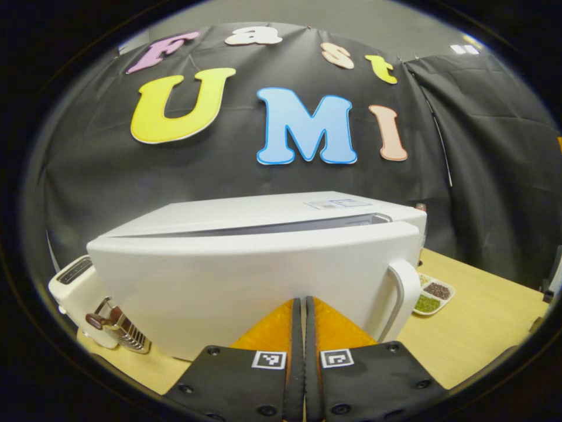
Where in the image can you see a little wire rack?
(119, 329)

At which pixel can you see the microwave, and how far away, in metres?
(251,258), 0.123 metres

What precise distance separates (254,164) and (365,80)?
2.466 feet

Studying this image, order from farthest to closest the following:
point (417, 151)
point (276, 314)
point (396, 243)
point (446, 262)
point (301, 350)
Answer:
point (417, 151) → point (446, 262) → point (396, 243) → point (276, 314) → point (301, 350)

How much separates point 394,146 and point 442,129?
0.528 meters

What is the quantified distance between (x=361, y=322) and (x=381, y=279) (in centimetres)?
6.1

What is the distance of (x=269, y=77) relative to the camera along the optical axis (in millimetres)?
521

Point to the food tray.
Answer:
(434, 295)

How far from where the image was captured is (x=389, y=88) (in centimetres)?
68.1

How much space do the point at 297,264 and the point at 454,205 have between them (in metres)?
1.151

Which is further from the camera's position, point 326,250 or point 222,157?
point 222,157

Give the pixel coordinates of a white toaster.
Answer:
(76,287)

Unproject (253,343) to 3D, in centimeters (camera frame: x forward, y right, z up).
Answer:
(7.7, -1.7, -8.1)

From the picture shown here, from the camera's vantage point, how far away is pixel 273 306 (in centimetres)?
13.2

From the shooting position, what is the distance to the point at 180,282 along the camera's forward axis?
120mm

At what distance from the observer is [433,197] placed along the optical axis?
757 mm

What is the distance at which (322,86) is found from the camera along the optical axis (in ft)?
1.903

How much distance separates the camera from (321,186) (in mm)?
621

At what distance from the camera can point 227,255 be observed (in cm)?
12.1

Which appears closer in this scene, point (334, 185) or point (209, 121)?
point (209, 121)

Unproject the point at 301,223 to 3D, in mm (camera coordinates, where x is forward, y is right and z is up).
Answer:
(186, 21, -14)
